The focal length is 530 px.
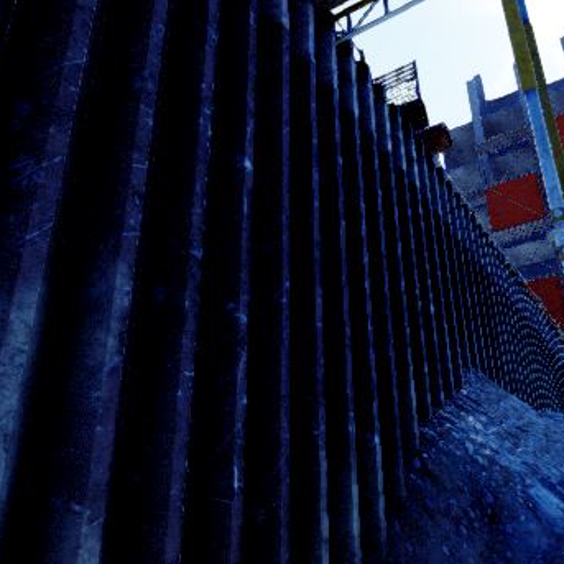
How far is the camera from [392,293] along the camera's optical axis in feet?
21.1

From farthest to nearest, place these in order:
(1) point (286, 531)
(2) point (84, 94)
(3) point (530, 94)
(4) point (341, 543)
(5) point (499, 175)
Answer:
(5) point (499, 175) → (4) point (341, 543) → (1) point (286, 531) → (2) point (84, 94) → (3) point (530, 94)

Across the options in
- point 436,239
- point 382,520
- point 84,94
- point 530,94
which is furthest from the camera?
point 436,239

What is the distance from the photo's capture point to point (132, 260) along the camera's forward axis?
3142mm

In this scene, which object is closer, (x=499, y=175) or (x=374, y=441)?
(x=374, y=441)

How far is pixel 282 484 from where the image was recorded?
12.2 ft

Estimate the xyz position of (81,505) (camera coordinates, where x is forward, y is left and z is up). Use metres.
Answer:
(2.56, 0.90, -1.03)

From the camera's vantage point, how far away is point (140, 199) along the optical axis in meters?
3.31

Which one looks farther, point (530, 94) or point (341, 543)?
point (341, 543)

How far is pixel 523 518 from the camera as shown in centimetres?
498

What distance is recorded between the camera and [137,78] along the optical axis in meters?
3.59

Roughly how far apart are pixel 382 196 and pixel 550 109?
9.09ft

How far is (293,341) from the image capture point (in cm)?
450

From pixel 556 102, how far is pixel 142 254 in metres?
45.4

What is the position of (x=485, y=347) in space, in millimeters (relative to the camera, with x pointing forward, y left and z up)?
(9440, -3868, -1240)

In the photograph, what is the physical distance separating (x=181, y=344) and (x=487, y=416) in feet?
17.0

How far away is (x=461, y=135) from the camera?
43928 mm

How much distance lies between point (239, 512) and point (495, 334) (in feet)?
27.9

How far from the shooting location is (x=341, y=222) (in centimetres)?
549

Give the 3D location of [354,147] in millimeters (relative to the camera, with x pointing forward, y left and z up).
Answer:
(6348, -918, 1635)

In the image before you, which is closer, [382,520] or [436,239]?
[382,520]

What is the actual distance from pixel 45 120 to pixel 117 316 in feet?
3.54

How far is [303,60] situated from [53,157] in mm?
3705
